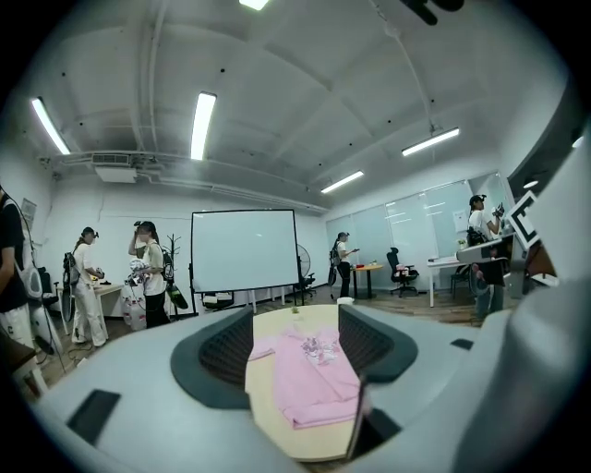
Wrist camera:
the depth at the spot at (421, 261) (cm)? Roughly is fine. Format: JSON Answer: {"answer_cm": 266}
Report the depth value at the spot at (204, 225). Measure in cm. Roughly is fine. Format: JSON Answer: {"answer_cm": 138}
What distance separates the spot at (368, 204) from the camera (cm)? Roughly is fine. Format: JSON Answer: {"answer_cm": 382}
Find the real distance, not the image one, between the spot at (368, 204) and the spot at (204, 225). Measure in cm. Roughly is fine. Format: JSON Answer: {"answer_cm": 412}
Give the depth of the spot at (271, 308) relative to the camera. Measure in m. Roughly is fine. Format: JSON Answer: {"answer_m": 3.01}
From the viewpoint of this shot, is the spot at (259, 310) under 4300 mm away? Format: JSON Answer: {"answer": true}
